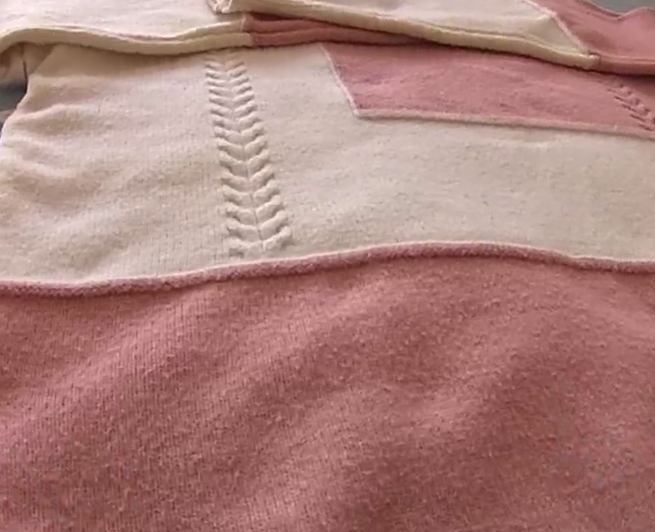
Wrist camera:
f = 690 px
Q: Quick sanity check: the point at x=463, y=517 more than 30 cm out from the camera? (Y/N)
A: N
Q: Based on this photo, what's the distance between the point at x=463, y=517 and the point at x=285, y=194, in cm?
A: 13.5
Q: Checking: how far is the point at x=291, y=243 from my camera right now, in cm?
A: 22.8
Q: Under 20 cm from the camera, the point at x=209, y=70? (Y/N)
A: N
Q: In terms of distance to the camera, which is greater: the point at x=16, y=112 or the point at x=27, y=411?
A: point at x=16, y=112
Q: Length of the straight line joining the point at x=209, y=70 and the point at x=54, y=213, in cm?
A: 13.0
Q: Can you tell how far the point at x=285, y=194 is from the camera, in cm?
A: 25.2
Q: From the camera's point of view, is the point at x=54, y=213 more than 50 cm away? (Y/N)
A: N
